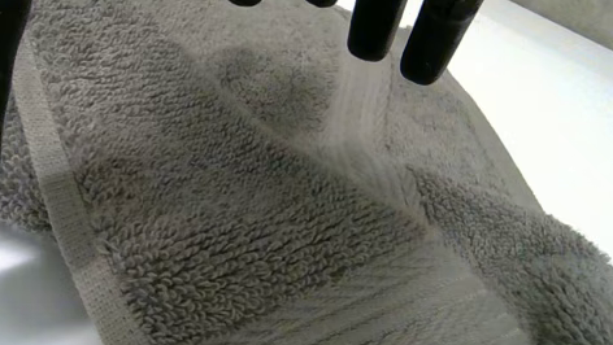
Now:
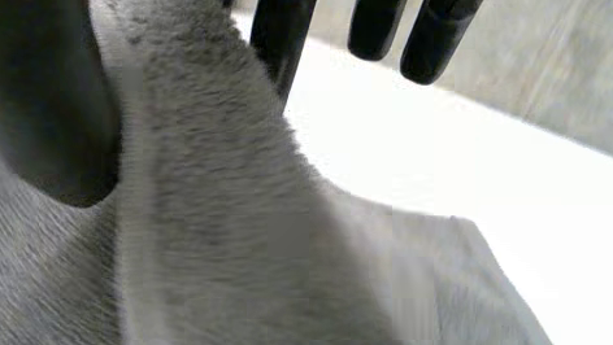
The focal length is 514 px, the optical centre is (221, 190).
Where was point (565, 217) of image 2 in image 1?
[520, 73]
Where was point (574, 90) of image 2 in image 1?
out of view
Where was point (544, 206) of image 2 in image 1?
[502, 62]
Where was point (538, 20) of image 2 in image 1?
out of view
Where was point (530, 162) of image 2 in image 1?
[494, 24]
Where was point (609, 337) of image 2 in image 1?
[546, 171]
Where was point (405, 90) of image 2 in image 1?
out of view
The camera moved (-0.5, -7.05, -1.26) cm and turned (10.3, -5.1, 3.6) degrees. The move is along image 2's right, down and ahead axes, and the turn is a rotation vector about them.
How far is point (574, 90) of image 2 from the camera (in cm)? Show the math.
Same point in image 1: out of view, so can't triangulate
Depth ≈ 61.2 cm
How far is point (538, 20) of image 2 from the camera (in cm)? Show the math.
Same point in image 1: out of view, so can't triangulate
Depth ≈ 62.4 cm
